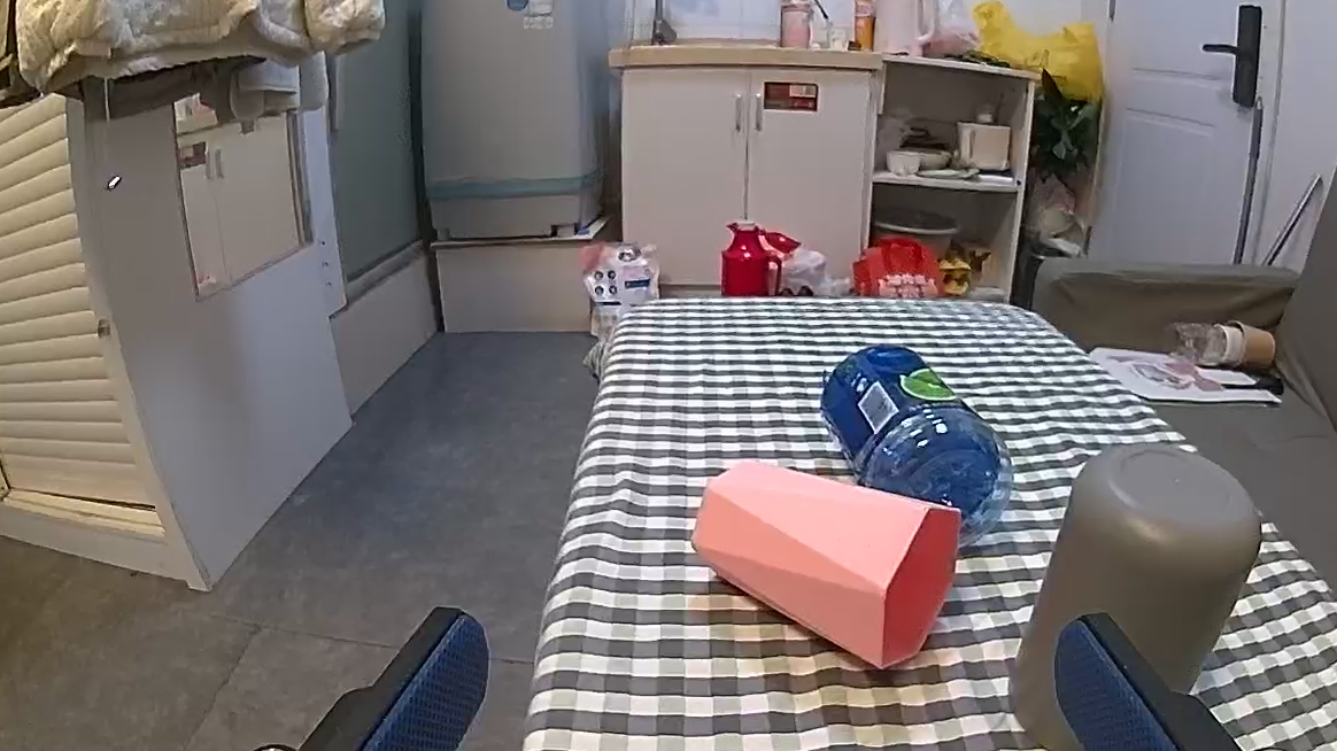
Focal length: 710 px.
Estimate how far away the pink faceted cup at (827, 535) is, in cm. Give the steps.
Real size ≈ 5.7 cm
Opposite edges: (804, 628), (841, 482)
Apparent size = √((841 − 804)² + (628 − 482)²) = 151 px
Depth = focal length × real size / apparent size = 710 × 5.7 / 151 = 26.8 cm
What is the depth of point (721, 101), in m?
1.82
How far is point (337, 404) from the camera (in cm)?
138.6
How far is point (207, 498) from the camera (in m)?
0.93
